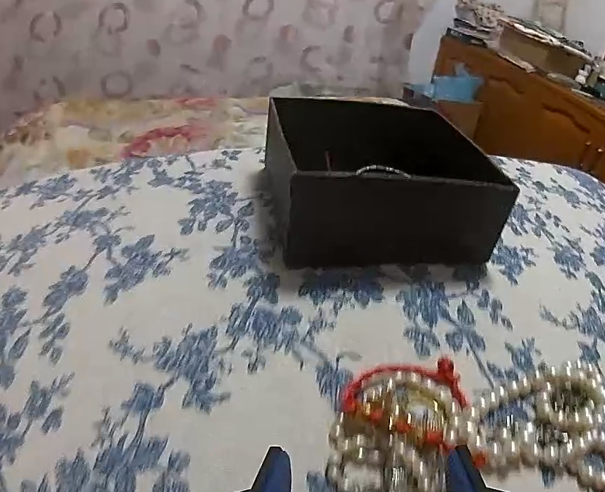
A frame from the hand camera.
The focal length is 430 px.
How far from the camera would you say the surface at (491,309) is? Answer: Along the camera's viewing axis, the surface at (491,309) is 220 millimeters out.
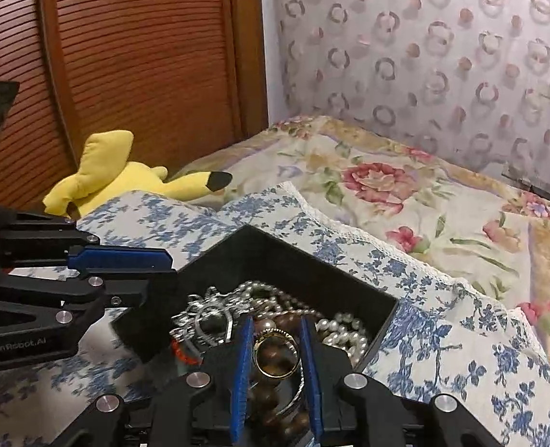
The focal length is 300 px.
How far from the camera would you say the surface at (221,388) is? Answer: Along the camera's viewing axis, the surface at (221,388) is 76 millimeters out.
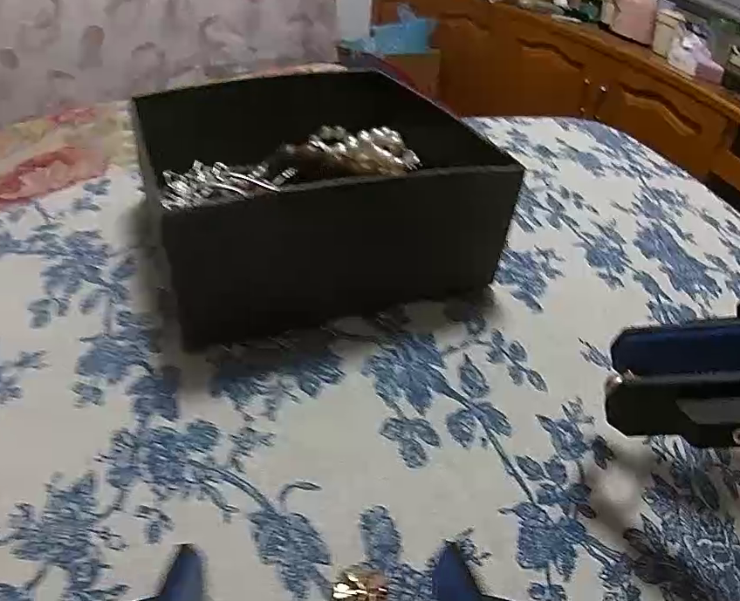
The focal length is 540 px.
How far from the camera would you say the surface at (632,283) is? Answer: Along the camera's viewing axis, the surface at (632,283) is 245 millimeters out.
